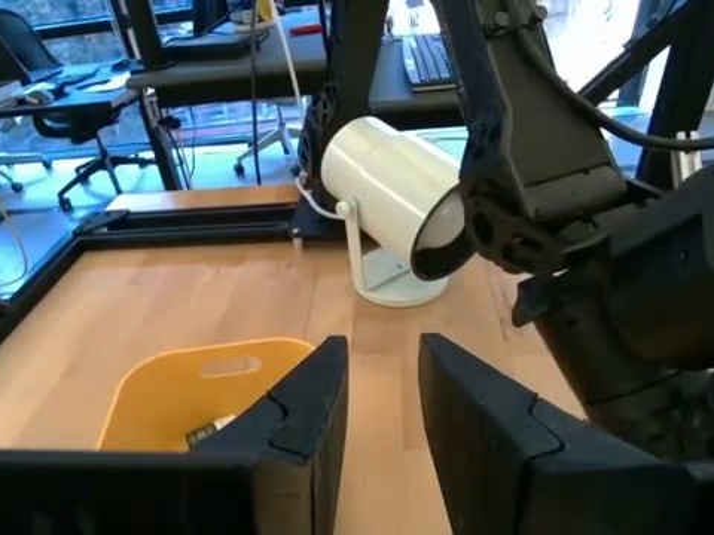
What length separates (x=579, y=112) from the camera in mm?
244

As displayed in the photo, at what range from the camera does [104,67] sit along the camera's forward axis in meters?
2.41

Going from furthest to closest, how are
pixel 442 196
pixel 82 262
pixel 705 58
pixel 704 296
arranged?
pixel 82 262 > pixel 705 58 > pixel 442 196 > pixel 704 296

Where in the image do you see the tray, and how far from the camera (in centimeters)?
[149, 401], 34.7 centimeters

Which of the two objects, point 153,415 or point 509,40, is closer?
point 509,40

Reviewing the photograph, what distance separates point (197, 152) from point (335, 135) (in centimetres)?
330.8

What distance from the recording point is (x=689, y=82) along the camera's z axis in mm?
505

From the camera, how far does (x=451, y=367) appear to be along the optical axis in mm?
85

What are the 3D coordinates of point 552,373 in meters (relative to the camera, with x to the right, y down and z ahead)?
(0.165, 0.090, 0.417)

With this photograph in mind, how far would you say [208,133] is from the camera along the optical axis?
11.439ft

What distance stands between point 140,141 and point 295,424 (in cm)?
387.8

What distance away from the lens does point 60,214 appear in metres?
3.16

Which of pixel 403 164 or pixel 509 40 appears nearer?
pixel 509 40

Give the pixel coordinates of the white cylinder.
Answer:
(388,187)

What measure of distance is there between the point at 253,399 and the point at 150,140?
226.7 cm

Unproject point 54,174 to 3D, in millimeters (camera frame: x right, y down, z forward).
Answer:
(-2412, -741, 3669)

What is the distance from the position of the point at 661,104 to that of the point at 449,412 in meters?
0.58

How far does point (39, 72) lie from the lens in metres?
2.40

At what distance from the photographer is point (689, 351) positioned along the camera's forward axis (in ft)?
0.60
